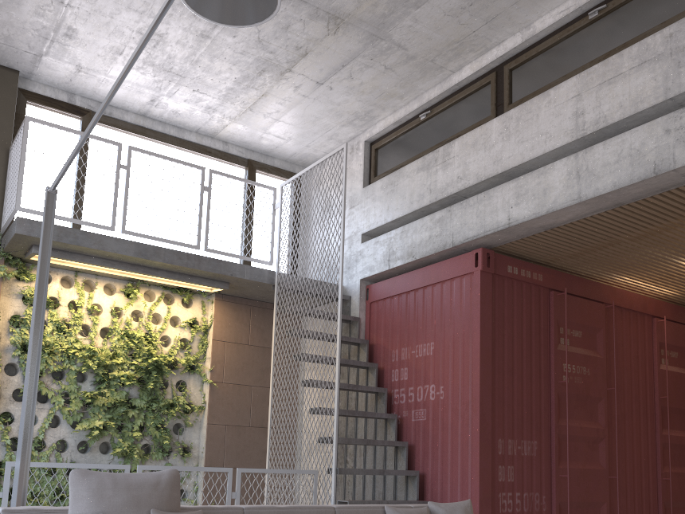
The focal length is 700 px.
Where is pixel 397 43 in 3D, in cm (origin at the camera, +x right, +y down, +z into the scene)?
(54, -204, 717)

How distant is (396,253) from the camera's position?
7.83 metres

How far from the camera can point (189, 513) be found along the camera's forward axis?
3447 mm

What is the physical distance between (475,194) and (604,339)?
7.36 feet

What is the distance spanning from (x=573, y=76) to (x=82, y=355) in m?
5.61

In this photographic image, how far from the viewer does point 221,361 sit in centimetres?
834

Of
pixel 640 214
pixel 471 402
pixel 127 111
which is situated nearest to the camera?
pixel 640 214

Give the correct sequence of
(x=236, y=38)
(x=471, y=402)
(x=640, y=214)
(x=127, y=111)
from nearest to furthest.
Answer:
(x=640, y=214)
(x=471, y=402)
(x=236, y=38)
(x=127, y=111)

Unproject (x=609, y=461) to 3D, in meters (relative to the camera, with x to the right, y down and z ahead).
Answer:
(2.94, 2.23, 7.36)

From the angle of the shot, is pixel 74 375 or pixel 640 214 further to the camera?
pixel 74 375

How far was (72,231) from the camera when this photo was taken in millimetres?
6946

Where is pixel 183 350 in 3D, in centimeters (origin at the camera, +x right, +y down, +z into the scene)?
(-189, 111, 831)

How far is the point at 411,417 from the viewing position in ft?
23.7

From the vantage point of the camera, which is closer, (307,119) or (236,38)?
(236,38)

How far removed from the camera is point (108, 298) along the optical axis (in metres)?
7.98

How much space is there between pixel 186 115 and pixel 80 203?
5.44ft

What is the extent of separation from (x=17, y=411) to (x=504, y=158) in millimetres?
5491

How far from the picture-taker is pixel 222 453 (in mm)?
8072

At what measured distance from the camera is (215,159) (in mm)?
9205

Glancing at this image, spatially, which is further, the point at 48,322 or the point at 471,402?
the point at 48,322

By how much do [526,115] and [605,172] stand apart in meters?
1.15

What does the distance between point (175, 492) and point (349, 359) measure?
479 cm

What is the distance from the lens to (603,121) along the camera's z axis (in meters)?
5.83
